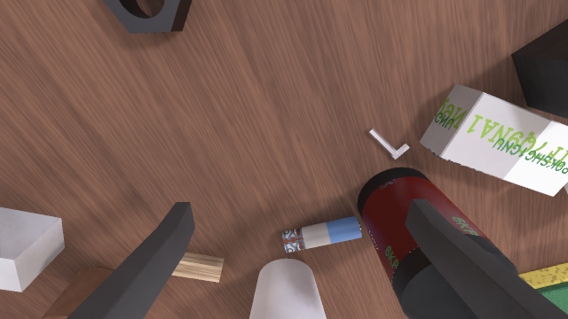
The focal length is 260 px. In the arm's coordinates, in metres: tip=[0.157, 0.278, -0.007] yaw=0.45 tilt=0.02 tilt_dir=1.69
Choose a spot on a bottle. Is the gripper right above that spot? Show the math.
Bottle: pixel (402, 251)
Where the gripper would land: (292, 148)
Offset right in the image ≈ 0.059 m
Offset up in the image ≈ -0.033 m
Image right, in the arm's axes = (cos(yaw), sin(yaw)) = (cos(0.45), sin(0.45)) = (0.900, 0.435)
Image up, in the arm's axes = (-sin(yaw), cos(yaw)) = (-0.435, 0.900)
Move = offset right × image right + offset up × image up = 0.059 × (0.900, 0.435) + (-0.033) × (-0.435, 0.900) = (0.067, -0.004) m
Target = tip + move = (0.157, 0.278) + (0.067, -0.004) = (0.224, 0.274) m
Length of the move = √(0.067² + (-0.004)²) = 0.067 m
Lined up (within 0.02 m)? 0.067 ≥ 0.02, so no
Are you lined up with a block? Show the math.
Block: pixel (200, 267)
Where the gripper would land: (292, 148)
Offset right in the image ≈ -0.084 m
Offset up in the image ≈ -0.112 m
Image right, in the arm's axes = (cos(yaw), sin(yaw)) = (cos(0.45), sin(0.45)) = (0.900, 0.435)
Image up, in the arm's axes = (-sin(yaw), cos(yaw)) = (-0.435, 0.900)
Move = offset right × image right + offset up × image up = -0.084 × (0.900, 0.435) + (-0.112) × (-0.435, 0.900) = (-0.027, -0.137) m
Target = tip + move = (0.157, 0.278) + (-0.027, -0.137) = (0.130, 0.141) m
Length of the move = √((-0.027)² + (-0.137)²) = 0.140 m
Lined up (within 0.02 m)? 0.140 ≥ 0.02, so no
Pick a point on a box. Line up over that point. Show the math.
Box: pixel (500, 140)
Where the gripper would land: (292, 148)
Offset right in the image ≈ 0.132 m
Offset up in the image ≈ 0.016 m
Image right, in the arm's axes = (cos(yaw), sin(yaw)) = (cos(0.45), sin(0.45)) = (0.900, 0.435)
Image up, in the arm's axes = (-sin(yaw), cos(yaw)) = (-0.435, 0.900)
Move = offset right × image right + offset up × image up = 0.132 × (0.900, 0.435) + 0.016 × (-0.435, 0.900) = (0.112, 0.072) m
Target = tip + move = (0.157, 0.278) + (0.112, 0.072) = (0.269, 0.350) m
Length of the move = √(0.112² + 0.072²) = 0.133 m
Lined up before moving (within 0.02 m)? 0.133 ≥ 0.02, so no
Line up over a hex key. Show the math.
Hex key: pixel (387, 144)
Where the gripper would land: (292, 148)
Offset right in the image ≈ 0.070 m
Offset up in the image ≈ 0.004 m
Image right, in the arm's axes = (cos(yaw), sin(yaw)) = (cos(0.45), sin(0.45)) = (0.900, 0.435)
Image up, in the arm's axes = (-sin(yaw), cos(yaw)) = (-0.435, 0.900)
Move = offset right × image right + offset up × image up = 0.070 × (0.900, 0.435) + 0.004 × (-0.435, 0.900) = (0.061, 0.034) m
Target = tip + move = (0.157, 0.278) + (0.061, 0.034) = (0.218, 0.312) m
Length of the move = √(0.061² + 0.034²) = 0.070 m
Lined up before moving (within 0.02 m)? 0.070 ≥ 0.02, so no
